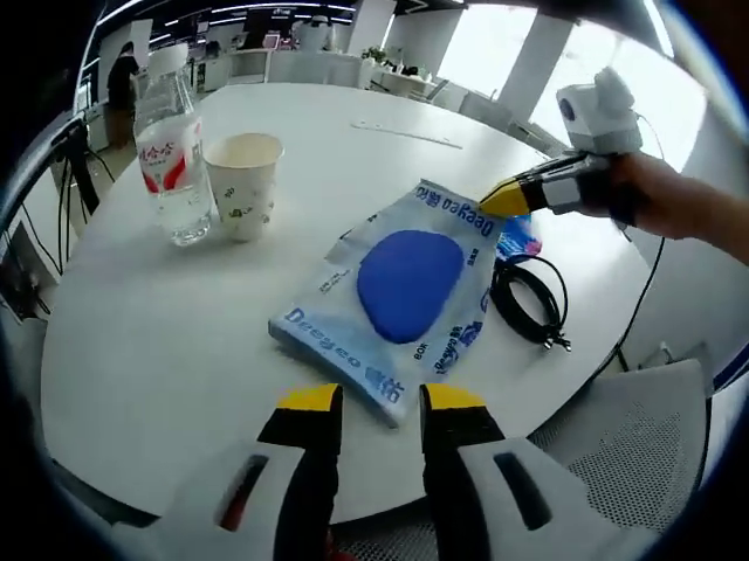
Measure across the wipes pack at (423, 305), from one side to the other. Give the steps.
True size ≈ 13.9 cm
Opposite edges: (339, 241), (472, 342)
Size in pixels = √((472 - 339)² + (342 - 241)²) = 167 px
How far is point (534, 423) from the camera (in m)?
0.159
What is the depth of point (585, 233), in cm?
52.1
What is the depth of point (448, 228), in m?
0.218
